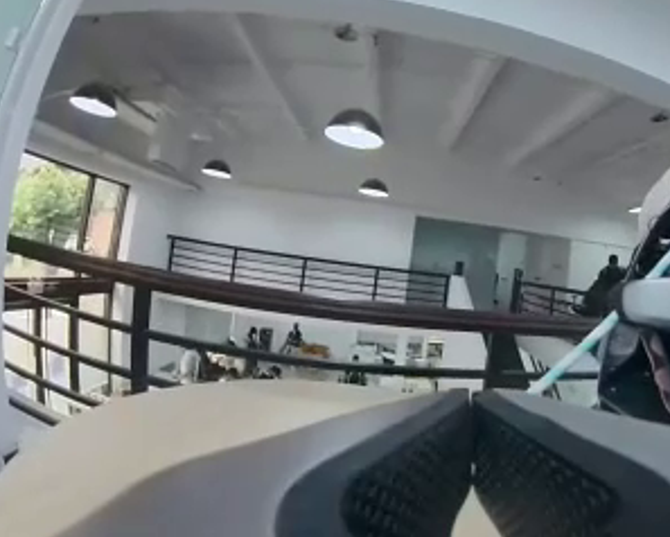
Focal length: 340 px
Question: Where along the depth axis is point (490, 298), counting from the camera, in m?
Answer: 6.58

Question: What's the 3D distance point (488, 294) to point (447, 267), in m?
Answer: 1.05

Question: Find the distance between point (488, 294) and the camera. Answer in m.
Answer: 6.58

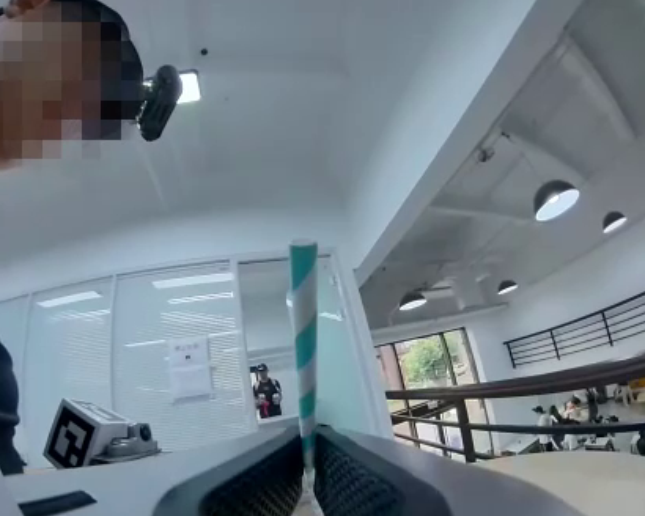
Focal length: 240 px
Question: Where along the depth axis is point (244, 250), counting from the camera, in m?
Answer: 2.12

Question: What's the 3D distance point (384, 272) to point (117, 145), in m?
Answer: 4.91

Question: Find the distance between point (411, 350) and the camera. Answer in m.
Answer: 5.93

